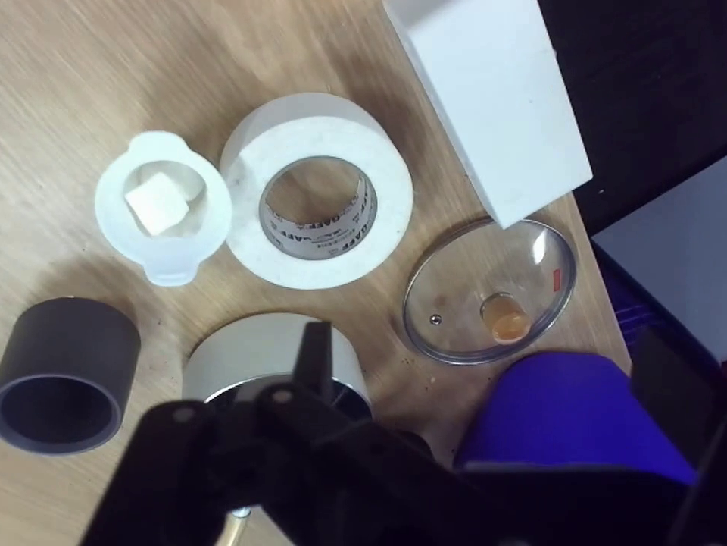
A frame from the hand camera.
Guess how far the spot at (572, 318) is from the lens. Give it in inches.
22.6in
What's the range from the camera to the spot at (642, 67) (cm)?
130.3cm
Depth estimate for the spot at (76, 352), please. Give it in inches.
16.2in
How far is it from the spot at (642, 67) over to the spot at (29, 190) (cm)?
134.5cm
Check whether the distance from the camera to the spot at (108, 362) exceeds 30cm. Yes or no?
yes
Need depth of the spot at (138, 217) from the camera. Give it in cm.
35.6cm
